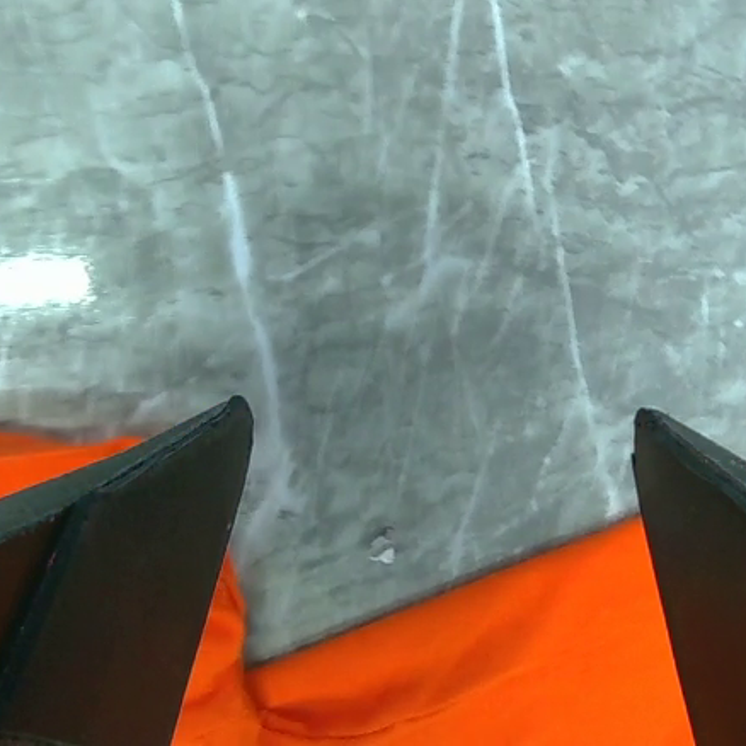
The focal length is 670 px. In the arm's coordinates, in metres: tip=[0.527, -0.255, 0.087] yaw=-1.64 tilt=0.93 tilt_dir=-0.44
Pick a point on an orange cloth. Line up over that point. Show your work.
Orange cloth: at (545, 653)
Going straight down, the gripper lands at: (353, 389)
Gap right in the picture ~ 0.073 m
Gap up in the picture ~ -0.102 m
Picture right, in the arm's axes = (cos(yaw), sin(yaw)) = (cos(-1.64), sin(-1.64)) = (-0.069, -0.998)
Picture up, in the arm's axes = (-sin(yaw), cos(yaw)) = (0.998, -0.069)
Move = gap right * picture right + gap up * picture up = 0.073 * (-0.069, -0.998) + (-0.102) * (0.998, -0.069) = (-0.107, -0.066) m
Goal = tip + move = (0.527, -0.255) + (-0.107, -0.066) = (0.420, -0.321) m
Distance to move = sqrt((-0.107)**2 + (-0.066)**2) = 0.126 m
Lined up already (within 0.02 m)? 0.126 >= 0.02, so no
